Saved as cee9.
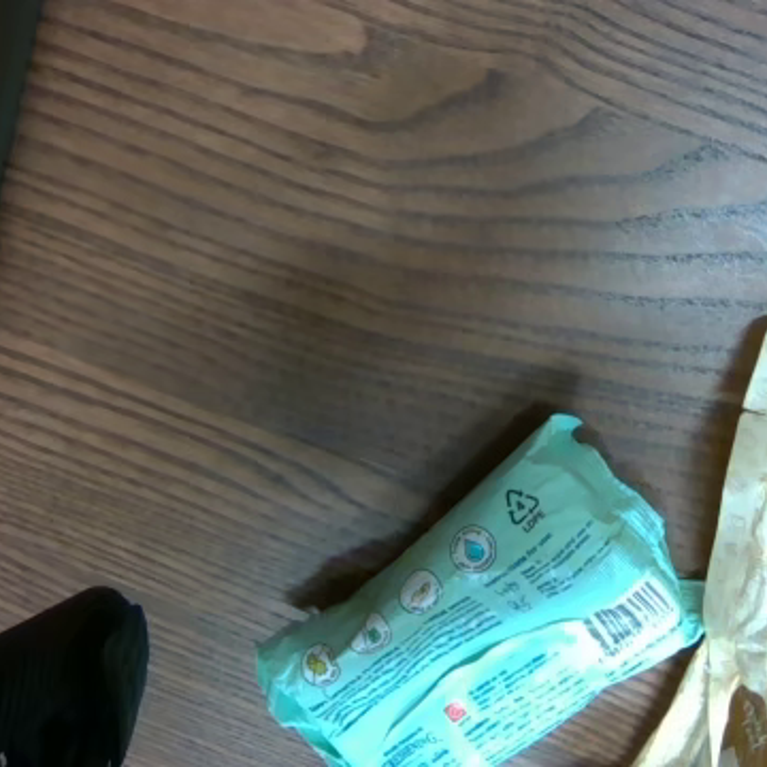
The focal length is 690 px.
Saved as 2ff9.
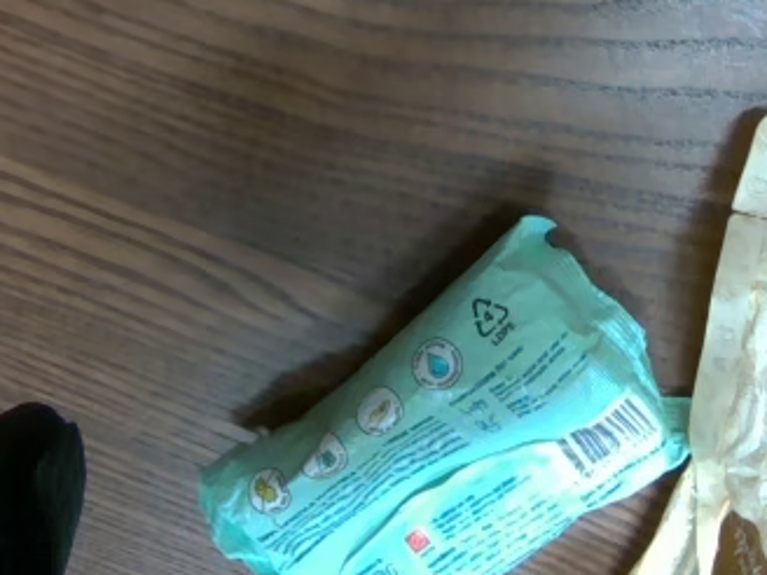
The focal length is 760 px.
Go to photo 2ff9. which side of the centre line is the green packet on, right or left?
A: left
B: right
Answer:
B
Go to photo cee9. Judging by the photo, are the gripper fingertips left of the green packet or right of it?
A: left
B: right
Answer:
A
